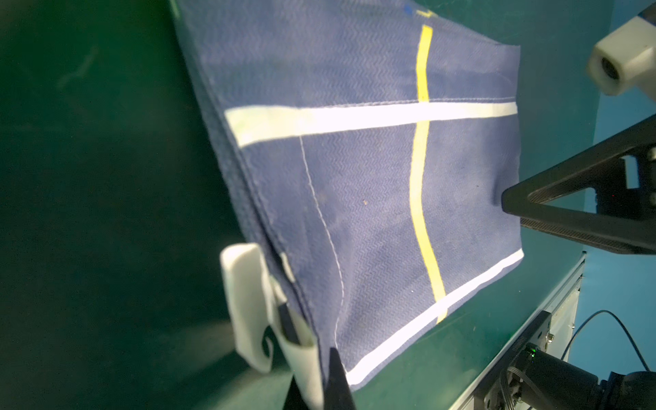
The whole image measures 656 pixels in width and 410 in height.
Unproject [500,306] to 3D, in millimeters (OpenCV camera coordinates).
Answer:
(186, 96, 243)

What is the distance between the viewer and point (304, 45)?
0.248 feet

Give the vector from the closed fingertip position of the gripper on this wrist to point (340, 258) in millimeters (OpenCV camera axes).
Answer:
(7, -30, 7)

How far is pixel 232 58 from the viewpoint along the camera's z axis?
0.225 feet

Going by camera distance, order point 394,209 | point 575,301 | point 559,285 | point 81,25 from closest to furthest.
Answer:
point 81,25 < point 394,209 < point 559,285 < point 575,301

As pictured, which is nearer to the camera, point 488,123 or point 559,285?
point 488,123

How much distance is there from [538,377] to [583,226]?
0.244m

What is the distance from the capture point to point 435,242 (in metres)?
0.134

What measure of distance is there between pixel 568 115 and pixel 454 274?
0.260 m

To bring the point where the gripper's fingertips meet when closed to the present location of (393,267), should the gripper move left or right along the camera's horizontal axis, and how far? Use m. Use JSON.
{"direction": "right", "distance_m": 0.035}

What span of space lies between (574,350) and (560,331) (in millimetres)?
152

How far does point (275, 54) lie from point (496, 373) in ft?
1.141

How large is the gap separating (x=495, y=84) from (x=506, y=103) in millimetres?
20

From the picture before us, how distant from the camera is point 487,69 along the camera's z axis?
0.467 feet

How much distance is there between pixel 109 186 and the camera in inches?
2.60

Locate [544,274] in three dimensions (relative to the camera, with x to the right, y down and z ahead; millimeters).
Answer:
(294, 80, 306)

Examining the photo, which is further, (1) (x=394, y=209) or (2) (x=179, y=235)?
(1) (x=394, y=209)

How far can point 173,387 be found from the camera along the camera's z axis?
0.084 meters

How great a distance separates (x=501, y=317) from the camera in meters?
0.248

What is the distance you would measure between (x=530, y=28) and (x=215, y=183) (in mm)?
253

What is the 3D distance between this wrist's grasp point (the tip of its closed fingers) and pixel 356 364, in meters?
0.038

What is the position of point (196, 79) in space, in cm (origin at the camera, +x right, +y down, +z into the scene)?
(-3.9, -3.7, 6.9)

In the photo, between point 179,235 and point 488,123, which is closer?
point 179,235

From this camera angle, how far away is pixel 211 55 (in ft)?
0.221

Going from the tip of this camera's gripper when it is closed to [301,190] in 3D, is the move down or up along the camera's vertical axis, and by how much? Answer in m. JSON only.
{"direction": "up", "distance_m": 0.057}

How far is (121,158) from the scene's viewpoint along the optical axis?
0.066m

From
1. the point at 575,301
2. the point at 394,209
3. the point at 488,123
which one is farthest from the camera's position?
the point at 575,301
